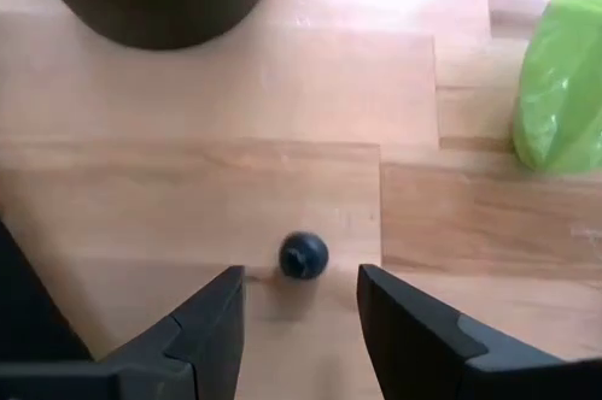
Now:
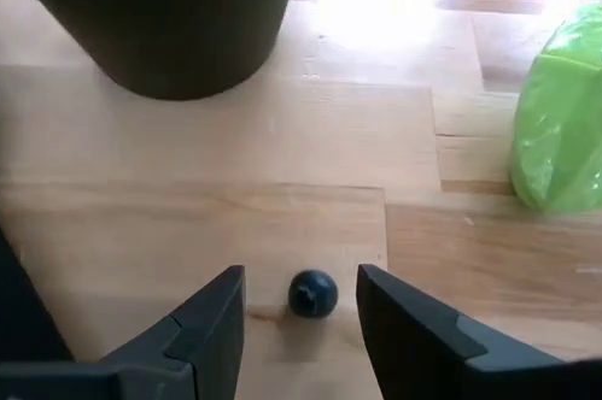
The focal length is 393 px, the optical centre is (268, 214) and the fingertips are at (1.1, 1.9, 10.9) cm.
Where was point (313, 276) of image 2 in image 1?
[304, 238]
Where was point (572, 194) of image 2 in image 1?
[575, 153]
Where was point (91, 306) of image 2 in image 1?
[82, 270]
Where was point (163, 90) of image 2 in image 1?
[147, 40]
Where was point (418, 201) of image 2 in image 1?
[414, 160]
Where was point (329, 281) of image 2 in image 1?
[320, 243]
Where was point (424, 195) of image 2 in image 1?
[420, 153]
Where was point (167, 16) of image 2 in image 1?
out of view
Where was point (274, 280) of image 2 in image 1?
[264, 241]
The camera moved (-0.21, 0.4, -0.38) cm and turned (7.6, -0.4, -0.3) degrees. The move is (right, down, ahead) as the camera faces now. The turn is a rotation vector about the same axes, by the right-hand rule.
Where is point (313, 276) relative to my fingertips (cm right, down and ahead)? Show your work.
Same point in image 1: (304, 238)
Lens distortion: small
Corrected for the turn = (304, 238) rotated by (-7.6, 0.4, 0.3) degrees = (307, 291)
Disparity in y = 291 - 276 = 15 px
Pixels from centre = 291 - 214 = 77 px
Depth = (focal length * move down - pixels from centre * move ahead) / disparity = (393 * 0.4 - 77 * (-0.38)) / 15 = (157.2 - (-29.26)) / 15 = 186.46 / 15 = 12.4 cm
Right of the camera = (x - centre x) * depth / focal length = (313 - 268) * 12.4 / 393 = 1.4 cm
Down from the camera = (y - centre y) * depth / focal length = (276 - 214) * 12.4 / 393 = 2.0 cm
From the fingertips = (right, down, depth) - fingertips = (1.4, 2.0, 12.4) - (1.1, 1.9, 10.9) = (0.3, 0.1, 1.5) cm
Would closing now pinch that exact spot? maybe
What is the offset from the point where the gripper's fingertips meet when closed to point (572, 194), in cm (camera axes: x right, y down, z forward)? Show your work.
Same point in image 1: (575, 153)
Lens distortion: small
Corrected for the turn = (575, 153) rotated by (-7.6, 0.4, 0.3) degrees = (576, 207)
Disparity in y = 207 - 194 = 13 px
Pixels from centre = 207 - 214 = -7 px
Depth = (focal length * move down - pixels from centre * move ahead) / disparity = (393 * 0.4 - (-7) * (-0.38)) / 13 = (157.2 - 2.66) / 13 = 154.54 / 13 = 11.9 cm
Right of the camera = (x - centre x) * depth / focal length = (572 - 268) * 11.9 / 393 = 9.2 cm
Down from the camera = (y - centre y) * depth / focal length = (194 - 214) * 11.9 / 393 = -0.6 cm
From the fingertips = (right, down, depth) - fingertips = (9.2, -0.6, 11.9) - (1.1, 1.9, 10.9) = (8.1, -2.5, 1.0) cm
Would closing now pinch that exact spot? no
